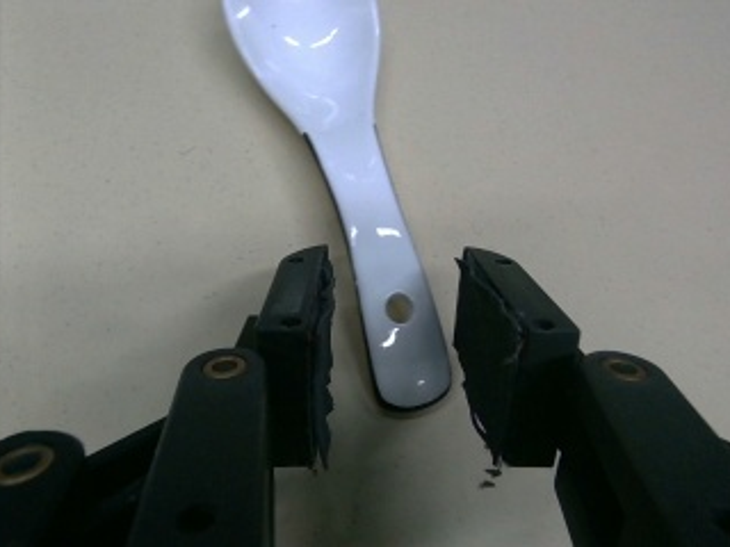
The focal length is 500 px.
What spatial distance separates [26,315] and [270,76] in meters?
0.084

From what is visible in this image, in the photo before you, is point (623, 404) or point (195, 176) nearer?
point (623, 404)

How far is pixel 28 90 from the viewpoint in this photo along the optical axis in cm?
12.8

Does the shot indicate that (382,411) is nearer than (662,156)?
Yes

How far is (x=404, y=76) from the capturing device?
15.5 cm

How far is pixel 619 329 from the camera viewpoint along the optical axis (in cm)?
12.7

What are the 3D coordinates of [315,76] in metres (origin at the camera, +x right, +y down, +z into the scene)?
(-0.014, -0.055, 0.138)

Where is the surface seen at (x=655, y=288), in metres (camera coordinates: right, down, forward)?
(0.078, 0.004, 0.135)

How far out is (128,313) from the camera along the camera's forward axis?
106 millimetres

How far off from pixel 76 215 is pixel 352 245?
0.215ft

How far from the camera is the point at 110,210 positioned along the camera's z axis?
0.381 feet

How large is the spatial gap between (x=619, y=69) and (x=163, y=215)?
0.522 ft

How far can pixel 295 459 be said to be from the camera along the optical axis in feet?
0.250

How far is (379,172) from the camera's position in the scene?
128 mm

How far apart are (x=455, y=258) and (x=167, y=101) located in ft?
0.293

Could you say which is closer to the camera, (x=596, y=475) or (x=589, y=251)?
(x=596, y=475)

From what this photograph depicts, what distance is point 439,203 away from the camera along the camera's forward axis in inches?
5.30

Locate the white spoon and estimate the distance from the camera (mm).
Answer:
(357, 172), 127 mm
